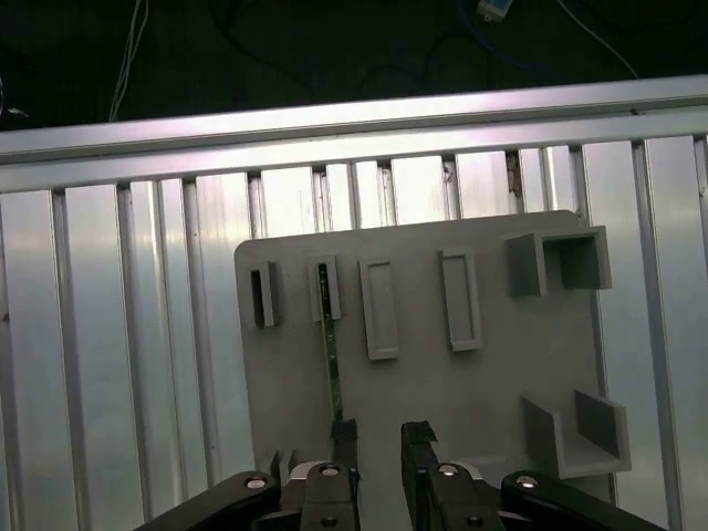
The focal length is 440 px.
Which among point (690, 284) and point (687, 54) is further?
point (687, 54)

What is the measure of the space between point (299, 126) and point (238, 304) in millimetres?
114

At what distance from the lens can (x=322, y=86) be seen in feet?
3.571

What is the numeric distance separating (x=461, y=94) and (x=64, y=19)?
1.275 meters

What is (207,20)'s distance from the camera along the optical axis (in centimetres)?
109.5

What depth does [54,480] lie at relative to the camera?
260 millimetres

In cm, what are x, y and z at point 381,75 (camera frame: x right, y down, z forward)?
(6.8, -48.8, 109.0)

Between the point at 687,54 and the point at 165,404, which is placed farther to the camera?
the point at 687,54

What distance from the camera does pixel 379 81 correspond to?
3.574 ft

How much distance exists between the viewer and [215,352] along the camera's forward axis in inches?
10.38

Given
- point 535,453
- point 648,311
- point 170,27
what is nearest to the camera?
point 535,453

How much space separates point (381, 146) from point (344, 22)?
3.248 ft

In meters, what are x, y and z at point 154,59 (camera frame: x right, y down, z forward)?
(-0.505, -0.536, 1.096)

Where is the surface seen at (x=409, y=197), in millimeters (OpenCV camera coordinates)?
(34, -45, 267)

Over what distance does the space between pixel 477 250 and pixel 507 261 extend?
0.062 feet

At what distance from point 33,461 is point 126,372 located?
0.253ft

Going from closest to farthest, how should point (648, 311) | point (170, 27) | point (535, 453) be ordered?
point (535, 453)
point (648, 311)
point (170, 27)

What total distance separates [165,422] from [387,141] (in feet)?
0.714

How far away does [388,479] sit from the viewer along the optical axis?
256 millimetres

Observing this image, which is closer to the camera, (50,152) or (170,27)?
(50,152)

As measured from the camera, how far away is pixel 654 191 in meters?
0.269

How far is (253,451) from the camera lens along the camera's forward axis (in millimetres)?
256

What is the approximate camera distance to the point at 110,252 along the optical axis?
26.4 centimetres
